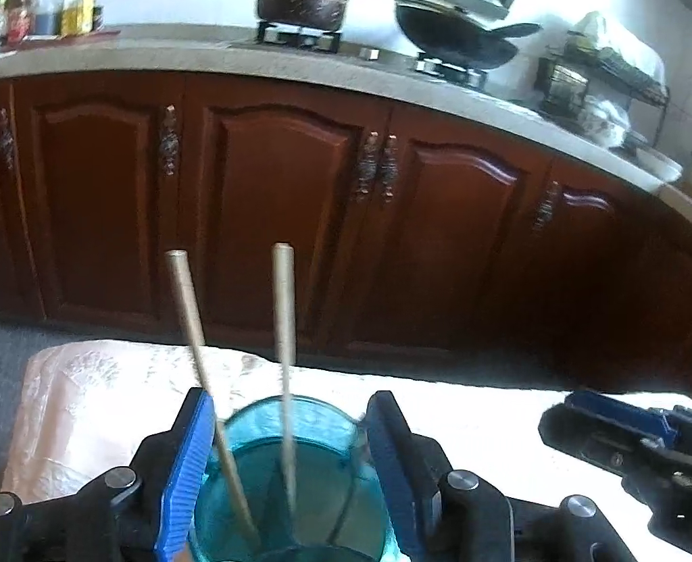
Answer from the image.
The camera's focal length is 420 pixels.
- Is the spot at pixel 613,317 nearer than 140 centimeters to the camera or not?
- yes
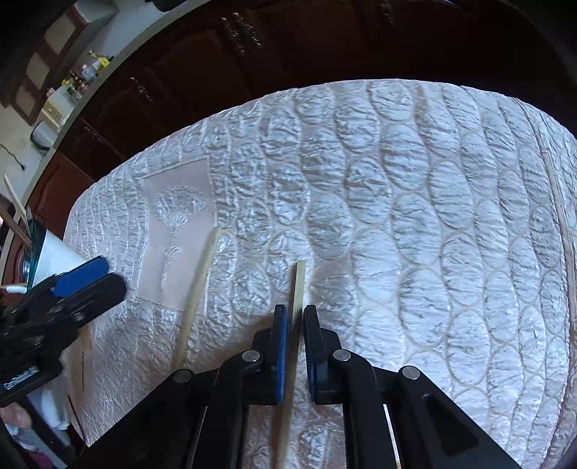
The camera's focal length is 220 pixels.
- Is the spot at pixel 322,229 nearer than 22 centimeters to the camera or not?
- yes
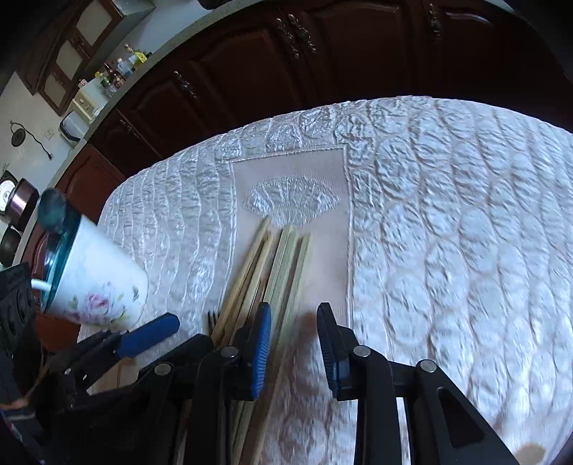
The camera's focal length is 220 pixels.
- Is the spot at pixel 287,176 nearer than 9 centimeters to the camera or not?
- no
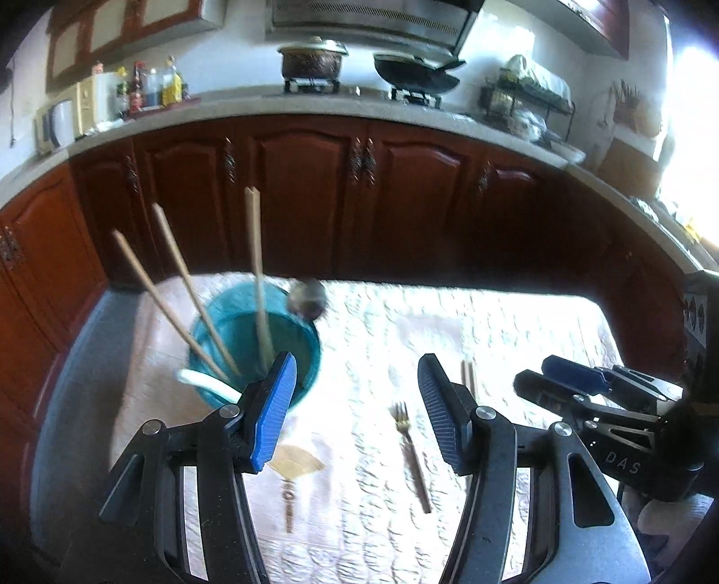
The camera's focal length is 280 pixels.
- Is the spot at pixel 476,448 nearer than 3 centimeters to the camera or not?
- no
